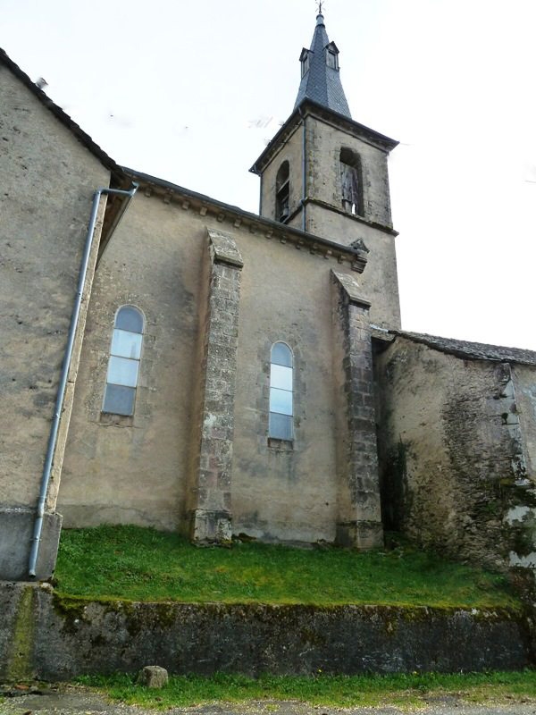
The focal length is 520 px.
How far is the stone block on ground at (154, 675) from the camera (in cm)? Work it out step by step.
Edge pixels: (137, 677), (168, 677)
True span ~ 32.9 cm
Span in the image = 168 - 137 = 31 px
Distance from the camera = focal length * true span / span in the image = 520 * 32.9 / 31 = 551.9 cm
